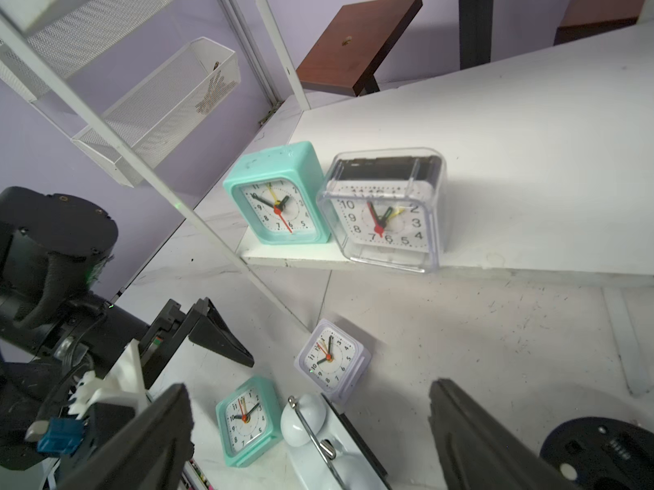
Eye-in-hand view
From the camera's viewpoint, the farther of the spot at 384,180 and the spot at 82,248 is the spot at 82,248.
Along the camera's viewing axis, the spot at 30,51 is 10.8 centimetres out.
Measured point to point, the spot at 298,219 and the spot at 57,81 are 13.8 centimetres apart.
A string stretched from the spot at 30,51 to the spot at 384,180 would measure 16.4 centimetres.
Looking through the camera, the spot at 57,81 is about 11.9 centimetres away.
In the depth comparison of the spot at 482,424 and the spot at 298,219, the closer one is the spot at 482,424.
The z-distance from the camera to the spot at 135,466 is 6.5 centimetres.
